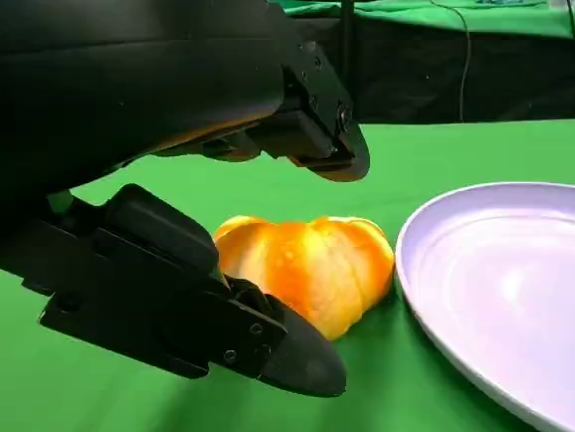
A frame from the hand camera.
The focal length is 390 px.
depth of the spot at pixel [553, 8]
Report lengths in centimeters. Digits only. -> 69.4
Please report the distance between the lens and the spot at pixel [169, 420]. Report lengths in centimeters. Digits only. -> 16.1
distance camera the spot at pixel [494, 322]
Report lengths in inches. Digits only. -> 7.5
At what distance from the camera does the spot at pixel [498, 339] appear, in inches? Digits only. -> 7.2
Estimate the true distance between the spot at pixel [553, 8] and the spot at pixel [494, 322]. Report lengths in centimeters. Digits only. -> 76.1
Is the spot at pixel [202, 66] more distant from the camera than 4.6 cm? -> Yes
